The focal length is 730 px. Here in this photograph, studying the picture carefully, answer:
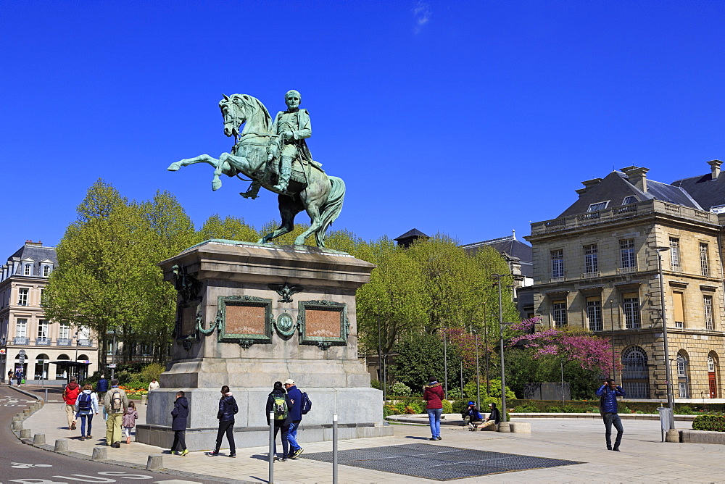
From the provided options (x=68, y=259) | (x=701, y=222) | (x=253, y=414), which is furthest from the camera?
(x=701, y=222)

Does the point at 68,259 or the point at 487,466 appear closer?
the point at 487,466

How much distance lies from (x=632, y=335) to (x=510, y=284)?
44.8ft

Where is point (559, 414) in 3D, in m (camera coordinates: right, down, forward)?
(9.94, 8.70, 36.78)

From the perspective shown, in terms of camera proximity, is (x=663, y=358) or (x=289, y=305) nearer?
(x=289, y=305)

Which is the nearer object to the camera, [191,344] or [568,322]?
[191,344]

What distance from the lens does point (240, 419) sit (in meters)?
16.1

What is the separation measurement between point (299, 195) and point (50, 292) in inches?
1369

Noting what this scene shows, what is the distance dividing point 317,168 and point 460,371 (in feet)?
114

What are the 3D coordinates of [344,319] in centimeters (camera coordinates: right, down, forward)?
(-45, 198, 1850)

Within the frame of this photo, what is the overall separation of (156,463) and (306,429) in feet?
15.5

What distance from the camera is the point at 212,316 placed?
16.7 metres

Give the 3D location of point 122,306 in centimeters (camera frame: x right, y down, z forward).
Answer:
(-1541, 411, 4669)

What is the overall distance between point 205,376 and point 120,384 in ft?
110

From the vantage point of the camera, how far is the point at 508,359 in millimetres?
49781

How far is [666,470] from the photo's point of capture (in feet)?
44.0

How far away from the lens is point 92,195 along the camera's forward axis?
51344 mm

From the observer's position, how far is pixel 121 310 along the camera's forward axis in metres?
46.7

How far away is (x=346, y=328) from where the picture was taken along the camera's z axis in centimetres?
1845

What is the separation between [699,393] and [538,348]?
13.5 m

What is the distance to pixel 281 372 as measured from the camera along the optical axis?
17.2 meters

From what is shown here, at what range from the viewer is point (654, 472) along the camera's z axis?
13062 mm

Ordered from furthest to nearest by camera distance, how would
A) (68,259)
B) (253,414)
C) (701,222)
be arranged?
(701,222)
(68,259)
(253,414)
